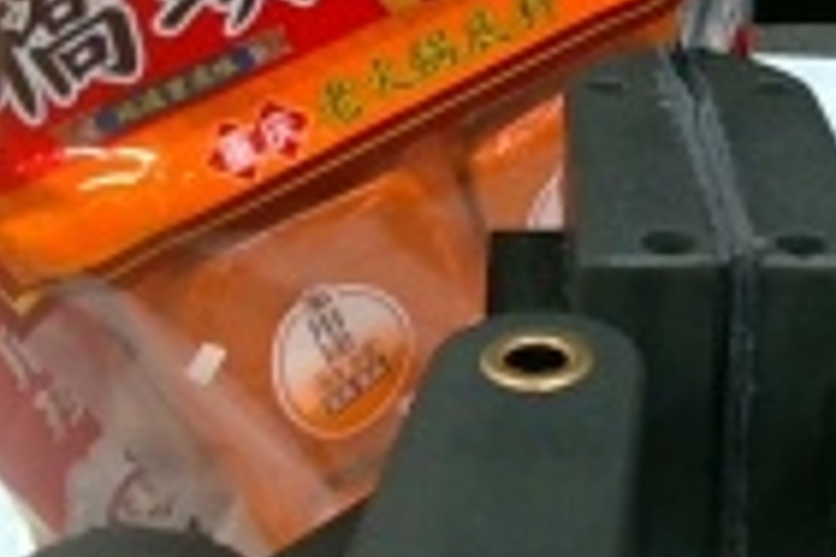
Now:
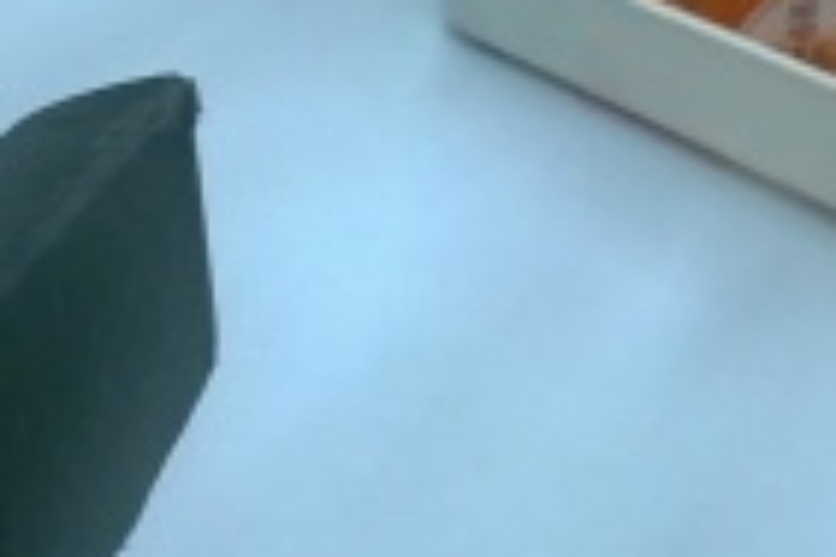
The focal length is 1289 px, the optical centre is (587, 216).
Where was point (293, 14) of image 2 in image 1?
out of view
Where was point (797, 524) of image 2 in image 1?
out of view
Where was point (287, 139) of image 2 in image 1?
out of view
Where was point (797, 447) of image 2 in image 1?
out of view
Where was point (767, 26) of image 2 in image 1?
out of view
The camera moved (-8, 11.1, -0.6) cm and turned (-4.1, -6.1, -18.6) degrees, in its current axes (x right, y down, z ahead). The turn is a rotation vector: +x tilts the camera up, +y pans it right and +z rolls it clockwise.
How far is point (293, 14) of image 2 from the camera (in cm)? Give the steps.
Match in image 1: out of view, so can't triangulate
Estimated depth ≈ 40.0 cm
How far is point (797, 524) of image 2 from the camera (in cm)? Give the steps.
Match in image 1: out of view, so can't triangulate
Estimated depth ≈ 28.4 cm
